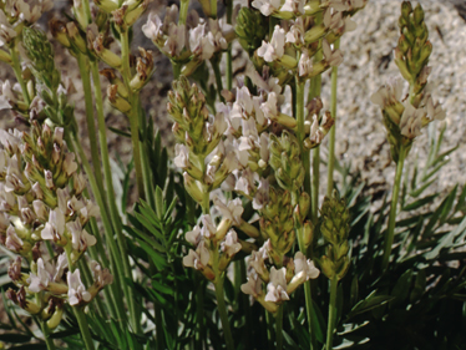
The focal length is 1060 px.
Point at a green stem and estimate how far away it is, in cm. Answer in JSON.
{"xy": [112, 198], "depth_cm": 34.9}
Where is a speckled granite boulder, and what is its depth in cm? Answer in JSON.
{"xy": [447, 84], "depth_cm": 45.0}
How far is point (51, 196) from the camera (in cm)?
29.6
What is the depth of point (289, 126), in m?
0.30
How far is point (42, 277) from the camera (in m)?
0.30
